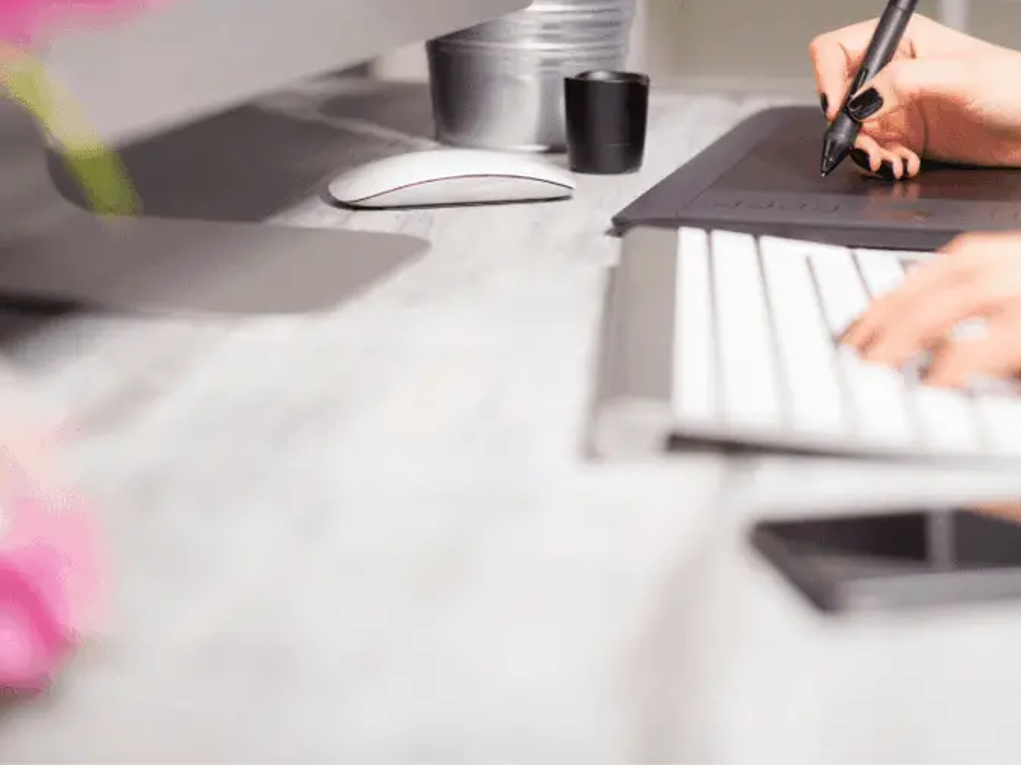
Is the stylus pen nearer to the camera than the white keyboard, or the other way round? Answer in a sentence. Of the white keyboard and the stylus pen, the camera is closer to the white keyboard.
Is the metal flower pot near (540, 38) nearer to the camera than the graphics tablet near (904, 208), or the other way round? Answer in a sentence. Of the graphics tablet near (904, 208) and the metal flower pot near (540, 38), the camera is closer to the graphics tablet.
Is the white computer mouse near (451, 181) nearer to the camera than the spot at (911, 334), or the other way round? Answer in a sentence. Of the spot at (911, 334) and the white computer mouse near (451, 181), the camera is closer to the spot at (911, 334).
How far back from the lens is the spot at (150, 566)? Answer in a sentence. The camera is separated from the spot at (150, 566) by 57.1 cm.
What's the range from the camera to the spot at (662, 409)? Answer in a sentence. The spot at (662, 409) has a depth from the camera of 62.2 cm.
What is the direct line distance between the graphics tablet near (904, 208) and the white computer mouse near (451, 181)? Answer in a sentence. distance from the graphics tablet near (904, 208) to the white computer mouse near (451, 181) is roughly 17.6 cm
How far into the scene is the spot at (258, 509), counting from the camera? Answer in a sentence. The spot at (258, 509) lies at roughly 59.6 cm from the camera.
